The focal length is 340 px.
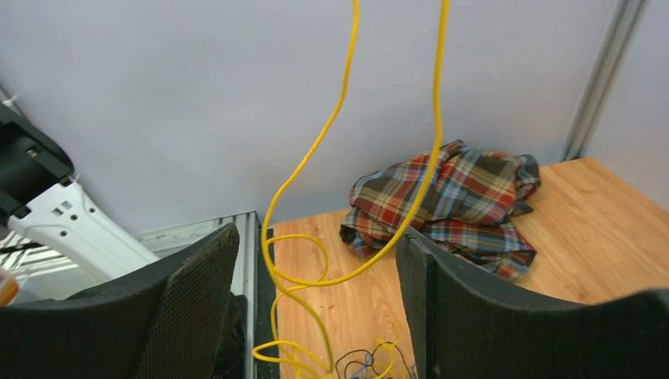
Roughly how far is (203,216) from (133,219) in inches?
5.57

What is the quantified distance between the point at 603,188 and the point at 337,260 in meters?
0.54

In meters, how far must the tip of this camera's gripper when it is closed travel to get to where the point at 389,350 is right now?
0.40

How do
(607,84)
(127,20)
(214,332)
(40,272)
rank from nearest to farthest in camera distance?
1. (214,332)
2. (127,20)
3. (607,84)
4. (40,272)

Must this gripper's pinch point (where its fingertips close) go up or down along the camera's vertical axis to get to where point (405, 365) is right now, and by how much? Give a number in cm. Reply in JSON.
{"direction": "down", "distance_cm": 22.4}

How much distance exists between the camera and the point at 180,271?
9.1cm

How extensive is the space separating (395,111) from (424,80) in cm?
7.6

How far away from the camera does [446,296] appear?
86mm

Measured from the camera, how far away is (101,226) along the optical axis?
1.185ft

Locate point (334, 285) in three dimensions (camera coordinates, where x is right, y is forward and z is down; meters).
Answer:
(0.005, 0.575, 0.166)

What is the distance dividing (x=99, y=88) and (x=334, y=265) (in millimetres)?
484

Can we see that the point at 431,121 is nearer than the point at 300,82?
No

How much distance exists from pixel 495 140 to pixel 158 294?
76.4 cm

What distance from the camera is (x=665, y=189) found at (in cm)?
59.3

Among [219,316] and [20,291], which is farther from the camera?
[20,291]

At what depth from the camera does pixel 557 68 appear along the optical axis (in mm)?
638

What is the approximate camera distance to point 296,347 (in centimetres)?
49.9

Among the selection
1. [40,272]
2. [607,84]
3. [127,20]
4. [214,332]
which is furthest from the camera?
[40,272]

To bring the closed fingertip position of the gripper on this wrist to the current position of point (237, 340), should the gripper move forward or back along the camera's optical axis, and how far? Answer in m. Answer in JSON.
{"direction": "forward", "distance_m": 0.326}

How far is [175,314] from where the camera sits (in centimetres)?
8.8

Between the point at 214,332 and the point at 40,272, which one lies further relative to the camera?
the point at 40,272

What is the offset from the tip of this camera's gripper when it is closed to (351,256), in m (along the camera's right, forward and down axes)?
(0.043, 0.468, 0.105)

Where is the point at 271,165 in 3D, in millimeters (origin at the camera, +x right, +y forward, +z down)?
(-118, 677, -44)

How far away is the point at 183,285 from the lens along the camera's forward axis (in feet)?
0.30

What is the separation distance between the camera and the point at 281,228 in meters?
0.70

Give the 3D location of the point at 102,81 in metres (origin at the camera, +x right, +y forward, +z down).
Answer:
(-0.362, 0.532, -0.168)

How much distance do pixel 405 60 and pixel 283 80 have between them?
0.698 feet
